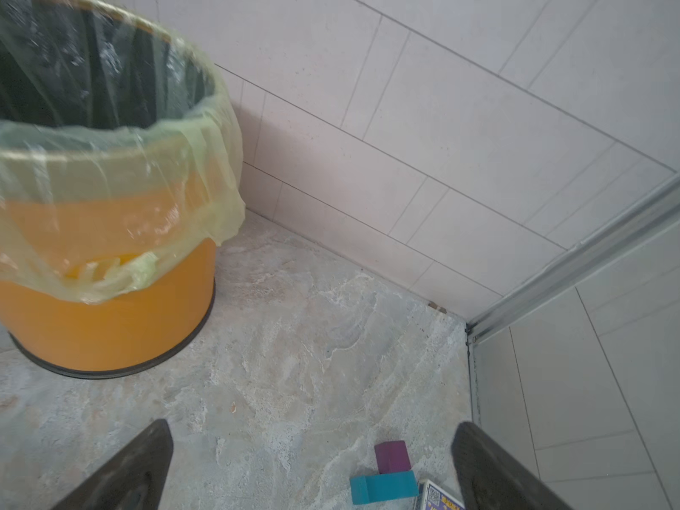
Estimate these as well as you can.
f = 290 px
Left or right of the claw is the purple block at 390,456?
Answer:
right
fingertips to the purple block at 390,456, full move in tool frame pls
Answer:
0.094 m right / 0.264 m down / 0.158 m forward
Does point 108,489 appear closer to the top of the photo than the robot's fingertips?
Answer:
no
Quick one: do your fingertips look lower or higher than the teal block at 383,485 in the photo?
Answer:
higher
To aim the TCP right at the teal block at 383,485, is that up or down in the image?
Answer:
down
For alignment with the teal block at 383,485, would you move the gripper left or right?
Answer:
right
